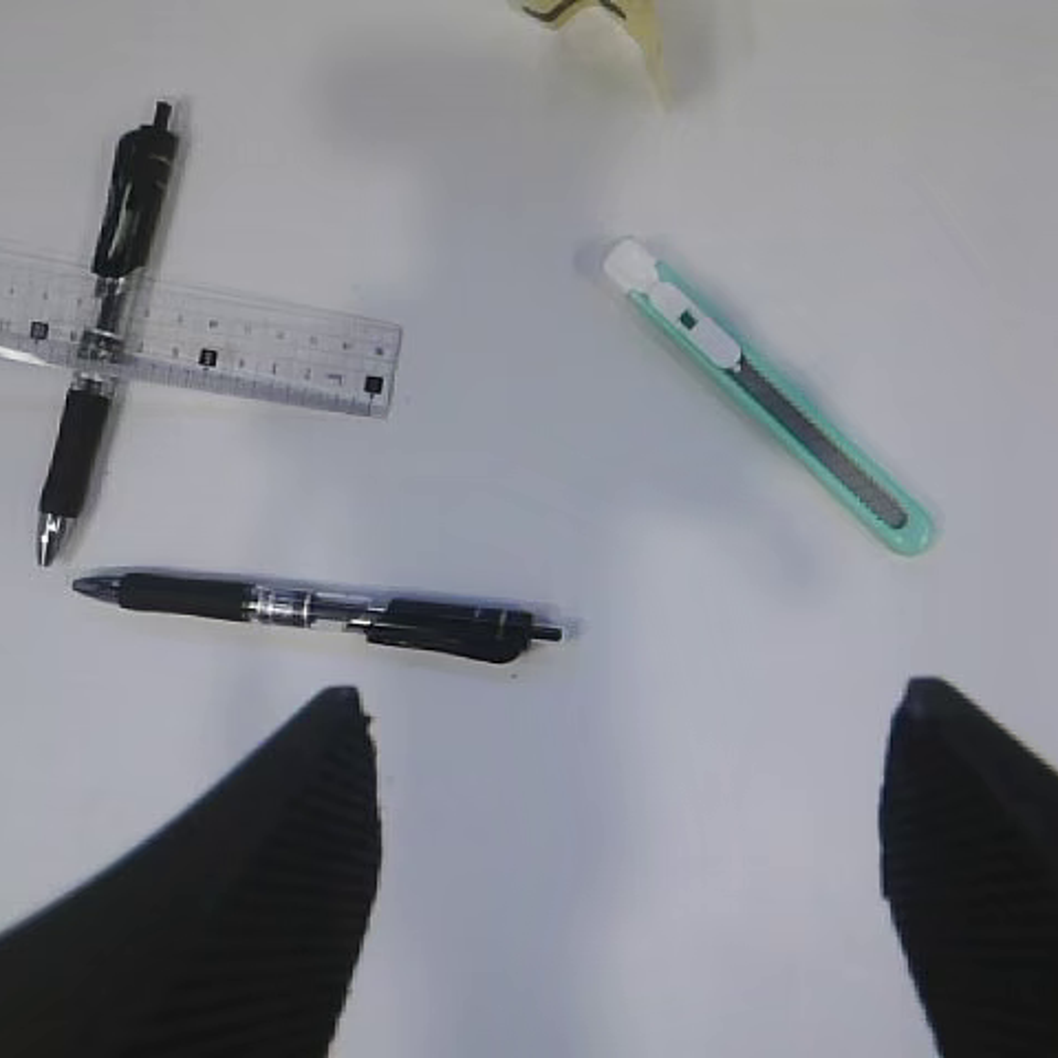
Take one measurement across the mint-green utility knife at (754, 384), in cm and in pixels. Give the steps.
Physical span ≈ 12.8 cm
Opposite edges: (612, 248), (927, 548)
Apparent span = √((927 - 612)² + (548 - 248)²) = 435 px
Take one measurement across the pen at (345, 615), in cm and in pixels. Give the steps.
Physical span ≈ 14.2 cm
Opposite edges: (76, 581), (544, 641)
Apparent span = √((544 - 76)² + (641 - 581)²) = 472 px
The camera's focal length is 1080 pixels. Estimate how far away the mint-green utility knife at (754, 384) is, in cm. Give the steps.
Distance from the camera = focal length × physical span / apparent span = 1080 × 12.8 / 435 = 31.8 cm
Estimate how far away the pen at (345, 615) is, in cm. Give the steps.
Distance from the camera = focal length × physical span / apparent span = 1080 × 14.2 / 472 = 32.5 cm
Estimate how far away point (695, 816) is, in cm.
32.0
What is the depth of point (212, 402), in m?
0.338
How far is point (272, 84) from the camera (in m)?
0.346
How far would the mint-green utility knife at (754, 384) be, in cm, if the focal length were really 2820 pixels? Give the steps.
Distance from the camera = focal length × physical span / apparent span = 2820 × 12.8 / 435 = 83.0 cm
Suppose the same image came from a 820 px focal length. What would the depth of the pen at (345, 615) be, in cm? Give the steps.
Distance from the camera = focal length × physical span / apparent span = 820 × 14.2 / 472 = 24.7 cm
